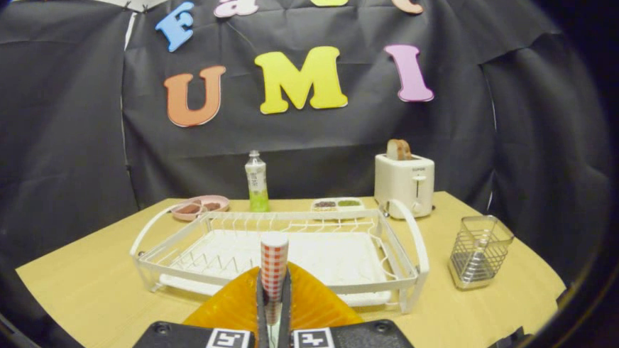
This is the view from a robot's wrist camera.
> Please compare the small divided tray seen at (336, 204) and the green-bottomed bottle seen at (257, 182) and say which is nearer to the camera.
the green-bottomed bottle
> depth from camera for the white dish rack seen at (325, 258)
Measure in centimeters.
~37.2 cm
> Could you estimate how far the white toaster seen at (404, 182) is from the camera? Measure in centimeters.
~53.6 cm
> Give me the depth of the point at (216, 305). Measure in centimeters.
~8.6 cm
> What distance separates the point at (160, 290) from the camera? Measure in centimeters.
~26.1 cm
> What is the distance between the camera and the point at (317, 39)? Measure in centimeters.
~79.3 cm
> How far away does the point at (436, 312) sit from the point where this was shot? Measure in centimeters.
~20.3 cm
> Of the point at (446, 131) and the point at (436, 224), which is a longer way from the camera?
the point at (446, 131)
